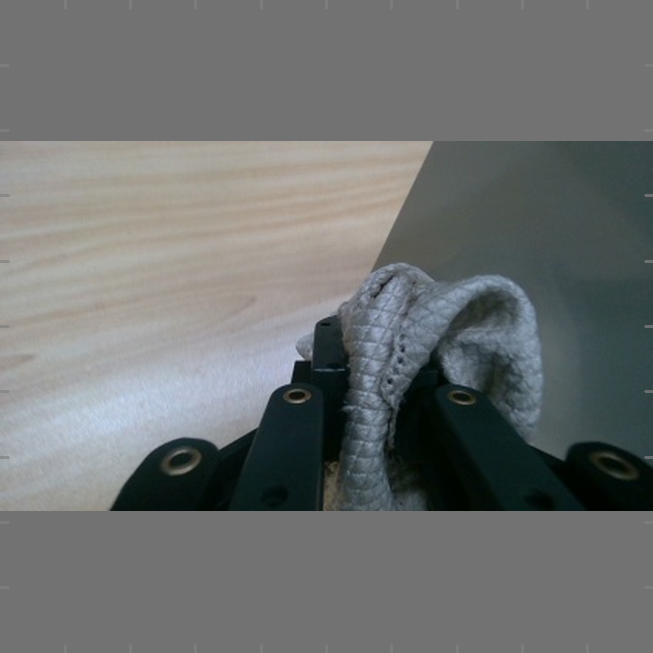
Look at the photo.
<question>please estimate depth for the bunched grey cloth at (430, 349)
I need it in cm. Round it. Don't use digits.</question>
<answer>eight centimetres</answer>
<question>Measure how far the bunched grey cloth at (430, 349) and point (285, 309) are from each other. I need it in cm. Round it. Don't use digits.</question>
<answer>ten centimetres</answer>
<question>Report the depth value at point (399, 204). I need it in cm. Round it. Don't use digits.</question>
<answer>twenty-four centimetres</answer>
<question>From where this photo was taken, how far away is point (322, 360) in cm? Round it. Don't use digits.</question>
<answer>eight centimetres</answer>
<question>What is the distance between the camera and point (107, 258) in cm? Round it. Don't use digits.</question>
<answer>seventeen centimetres</answer>
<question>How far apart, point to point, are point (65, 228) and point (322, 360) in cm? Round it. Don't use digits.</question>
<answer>seventeen centimetres</answer>
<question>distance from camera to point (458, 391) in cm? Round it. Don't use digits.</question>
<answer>eight centimetres</answer>
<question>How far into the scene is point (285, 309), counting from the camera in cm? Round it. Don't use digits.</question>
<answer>eighteen centimetres</answer>
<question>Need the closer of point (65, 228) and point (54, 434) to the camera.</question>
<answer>point (54, 434)</answer>
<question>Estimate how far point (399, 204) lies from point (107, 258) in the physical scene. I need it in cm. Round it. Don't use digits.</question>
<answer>nineteen centimetres</answer>
